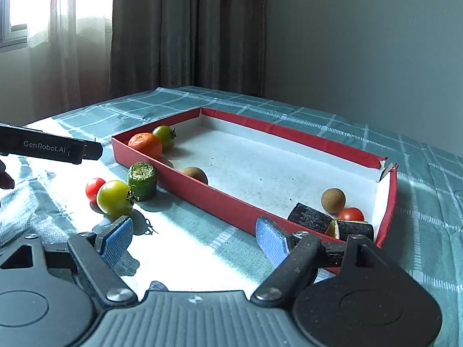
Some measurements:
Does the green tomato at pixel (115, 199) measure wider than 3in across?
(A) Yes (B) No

B

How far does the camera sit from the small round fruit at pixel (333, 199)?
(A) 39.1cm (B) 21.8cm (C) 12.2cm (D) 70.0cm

B

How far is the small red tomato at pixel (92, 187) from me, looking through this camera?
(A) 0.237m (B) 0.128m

A

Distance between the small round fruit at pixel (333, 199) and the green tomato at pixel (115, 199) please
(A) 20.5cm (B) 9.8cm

A

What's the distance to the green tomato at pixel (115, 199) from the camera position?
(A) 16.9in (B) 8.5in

B

